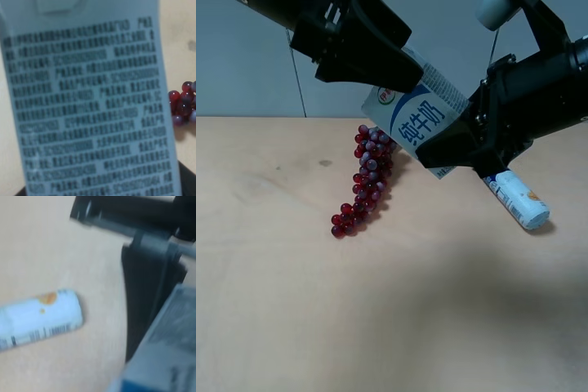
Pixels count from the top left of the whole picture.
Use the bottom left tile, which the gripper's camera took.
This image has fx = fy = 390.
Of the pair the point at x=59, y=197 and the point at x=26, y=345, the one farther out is the point at x=59, y=197.
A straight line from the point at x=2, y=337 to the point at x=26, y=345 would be 0.04 metres long.
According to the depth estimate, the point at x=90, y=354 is 0.45 metres from the camera.
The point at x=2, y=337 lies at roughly 0.42 metres from the camera.
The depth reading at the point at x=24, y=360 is 0.45 metres.
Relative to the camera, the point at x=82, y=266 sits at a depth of 0.53 metres.
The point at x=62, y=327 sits 0.44 metres from the camera.
